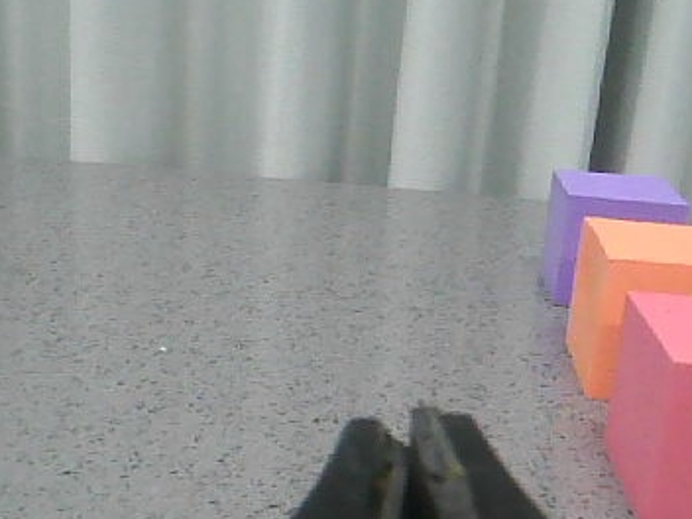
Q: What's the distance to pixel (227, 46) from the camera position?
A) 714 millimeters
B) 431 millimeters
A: A) 714 millimeters
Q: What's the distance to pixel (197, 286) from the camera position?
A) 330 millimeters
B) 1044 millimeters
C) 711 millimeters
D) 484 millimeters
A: D) 484 millimeters
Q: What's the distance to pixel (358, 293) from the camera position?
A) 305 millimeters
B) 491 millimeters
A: B) 491 millimeters
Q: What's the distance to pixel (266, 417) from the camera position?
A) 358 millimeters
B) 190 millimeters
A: A) 358 millimeters
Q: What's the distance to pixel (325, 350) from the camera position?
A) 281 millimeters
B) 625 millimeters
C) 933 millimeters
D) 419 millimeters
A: D) 419 millimeters
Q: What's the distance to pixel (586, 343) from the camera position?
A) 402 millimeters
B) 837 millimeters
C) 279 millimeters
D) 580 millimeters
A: A) 402 millimeters
